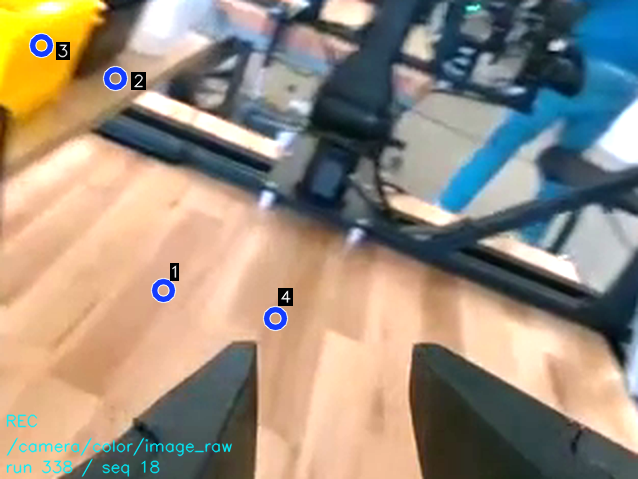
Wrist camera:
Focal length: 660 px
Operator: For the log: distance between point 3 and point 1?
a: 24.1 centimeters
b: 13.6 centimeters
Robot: a
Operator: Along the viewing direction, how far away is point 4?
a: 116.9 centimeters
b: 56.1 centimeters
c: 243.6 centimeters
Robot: b
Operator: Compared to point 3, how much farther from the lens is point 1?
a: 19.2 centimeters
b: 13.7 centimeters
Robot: a
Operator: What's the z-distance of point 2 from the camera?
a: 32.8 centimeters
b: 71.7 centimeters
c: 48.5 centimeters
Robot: c
